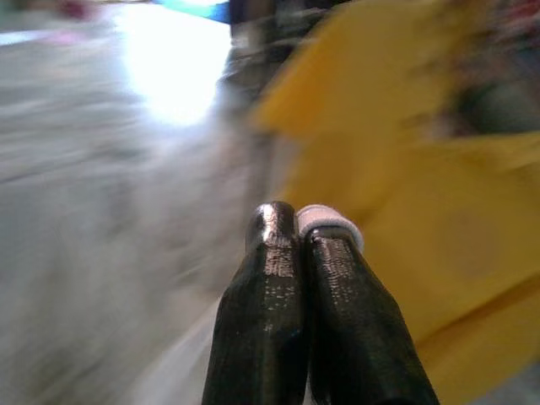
does the point at (x=25, y=325) sit closer to the lens than the point at (x=267, y=234) does
Reply YES or NO.
=> NO
Which sits further from the lens, the point at (x=131, y=305) or the point at (x=283, y=281)?
=> point at (x=131, y=305)
Depth reading at the point at (x=106, y=326)? Answer in millimeters. Just the number.
=> 786
Give me the depth of the point at (x=85, y=383). Answer in millimeters. Just the number.
=> 727
